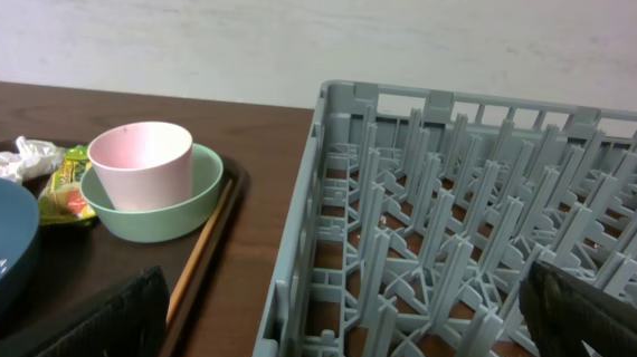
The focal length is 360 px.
how far is the hand from the wooden stick at the finger tips 22.5 centimetres
gripper pushed 29 centimetres where it points... still short of the grey plastic lattice dishwasher rack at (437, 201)? No
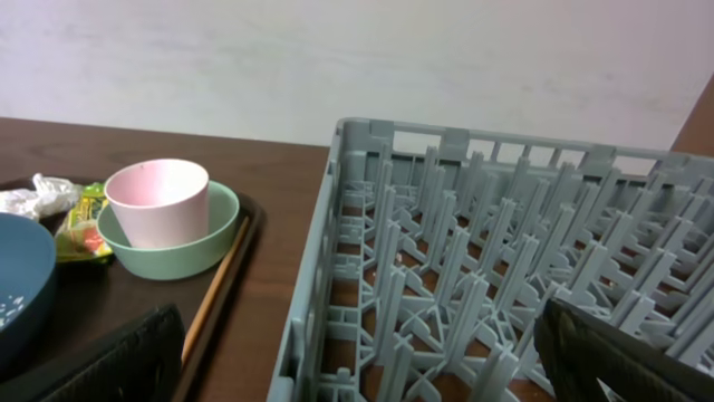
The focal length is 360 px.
how far is the hand from the wooden stick at the finger tips 22.5 centimetres
